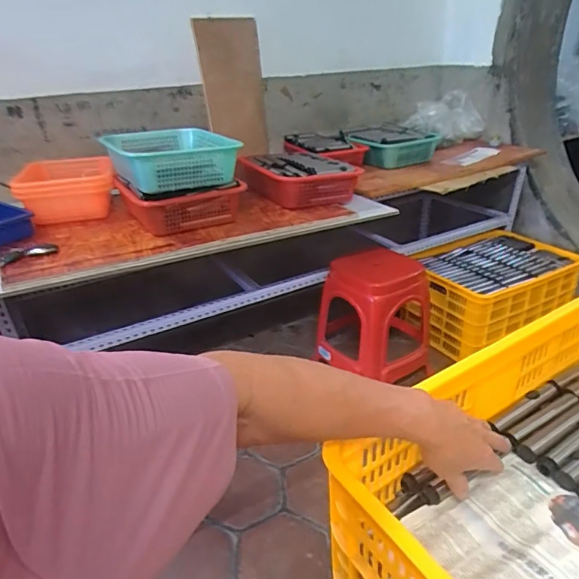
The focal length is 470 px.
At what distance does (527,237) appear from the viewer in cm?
201.9

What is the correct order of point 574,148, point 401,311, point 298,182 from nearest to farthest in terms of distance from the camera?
point 298,182 → point 401,311 → point 574,148

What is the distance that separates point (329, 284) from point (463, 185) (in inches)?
22.56

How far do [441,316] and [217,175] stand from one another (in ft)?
3.198

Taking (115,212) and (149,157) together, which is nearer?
(149,157)

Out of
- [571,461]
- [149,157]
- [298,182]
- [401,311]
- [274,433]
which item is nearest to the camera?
[274,433]

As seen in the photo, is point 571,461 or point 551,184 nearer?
point 571,461

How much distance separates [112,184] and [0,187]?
1.593 ft

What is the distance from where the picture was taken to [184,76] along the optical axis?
4.825ft

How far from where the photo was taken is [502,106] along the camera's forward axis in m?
1.971

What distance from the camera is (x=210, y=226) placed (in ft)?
4.055

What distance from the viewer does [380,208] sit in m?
1.418

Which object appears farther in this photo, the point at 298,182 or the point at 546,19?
the point at 546,19

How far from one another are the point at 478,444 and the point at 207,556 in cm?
85.6

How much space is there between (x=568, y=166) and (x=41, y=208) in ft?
6.826

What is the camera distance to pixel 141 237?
119.6 centimetres

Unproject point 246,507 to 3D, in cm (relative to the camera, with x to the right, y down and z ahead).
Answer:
(-11.2, 56.8, 122.9)

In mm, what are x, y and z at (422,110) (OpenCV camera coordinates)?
(601, -808, 2130)

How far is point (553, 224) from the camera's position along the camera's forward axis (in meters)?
1.932

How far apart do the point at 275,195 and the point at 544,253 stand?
1.179 metres

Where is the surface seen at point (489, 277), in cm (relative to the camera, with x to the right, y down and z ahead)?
(74.2, -4.3, 174.9)

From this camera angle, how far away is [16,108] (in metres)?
1.413

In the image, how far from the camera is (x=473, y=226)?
6.637 ft
